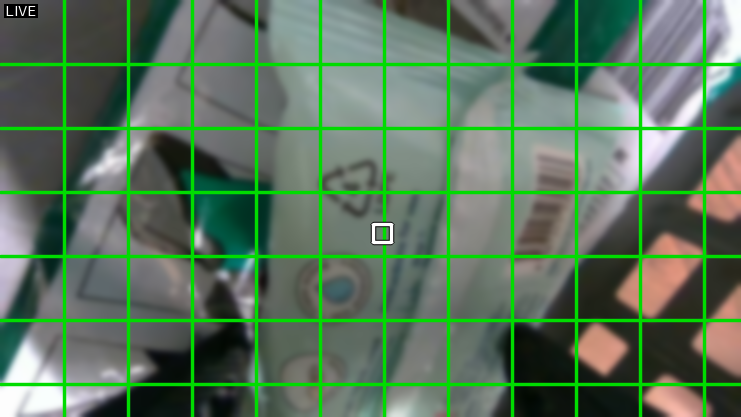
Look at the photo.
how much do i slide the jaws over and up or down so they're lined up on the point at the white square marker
3 millimeters right and 37 millimeters up
